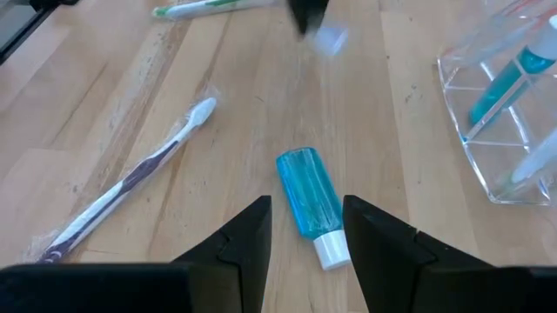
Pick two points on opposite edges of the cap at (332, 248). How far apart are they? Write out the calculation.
Real size ≈ 2.1 cm
Edge pixels: (327, 233), (338, 266)
Size in the image = √((338 − 327)² + (266 − 233)²) = 35 px
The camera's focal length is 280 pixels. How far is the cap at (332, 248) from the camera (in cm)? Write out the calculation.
Depth = focal length × real size ÷ size in the image = 280 × 2.1 ÷ 35 = 16.8 cm
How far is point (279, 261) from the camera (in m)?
0.194
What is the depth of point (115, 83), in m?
0.284
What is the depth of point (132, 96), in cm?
27.5
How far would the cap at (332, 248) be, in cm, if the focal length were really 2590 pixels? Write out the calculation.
Depth = focal length × real size ÷ size in the image = 2590 × 2.1 ÷ 35 = 155.4 cm
